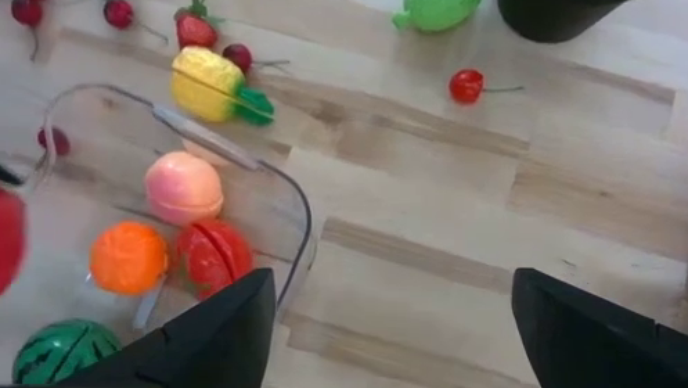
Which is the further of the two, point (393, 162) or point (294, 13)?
point (294, 13)

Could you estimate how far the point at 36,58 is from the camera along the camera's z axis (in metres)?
0.39

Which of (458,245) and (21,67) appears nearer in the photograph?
(458,245)

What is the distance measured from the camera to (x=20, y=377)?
282 mm

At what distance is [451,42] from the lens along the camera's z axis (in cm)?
36.6

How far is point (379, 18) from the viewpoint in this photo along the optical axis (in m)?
0.38

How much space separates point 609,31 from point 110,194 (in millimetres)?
422

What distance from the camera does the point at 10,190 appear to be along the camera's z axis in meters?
0.19

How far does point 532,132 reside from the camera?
0.35m

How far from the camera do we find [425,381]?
1.037 feet

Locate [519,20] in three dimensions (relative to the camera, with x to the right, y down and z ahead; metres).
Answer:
(0.136, -0.134, 0.346)

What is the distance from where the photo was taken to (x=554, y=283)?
0.09 m

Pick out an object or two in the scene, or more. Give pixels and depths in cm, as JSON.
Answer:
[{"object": "peach-coloured fruit", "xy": [183, 187], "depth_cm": 31.0}, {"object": "yellow fruit", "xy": [206, 82], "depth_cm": 33.1}, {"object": "cherry", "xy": [465, 85], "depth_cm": 33.9}]

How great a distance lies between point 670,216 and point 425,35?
9.26 inches

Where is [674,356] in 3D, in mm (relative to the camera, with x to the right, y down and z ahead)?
(48, 24, 62)

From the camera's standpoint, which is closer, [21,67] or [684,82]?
[684,82]

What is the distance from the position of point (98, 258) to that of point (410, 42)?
284mm

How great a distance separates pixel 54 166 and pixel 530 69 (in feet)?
1.28
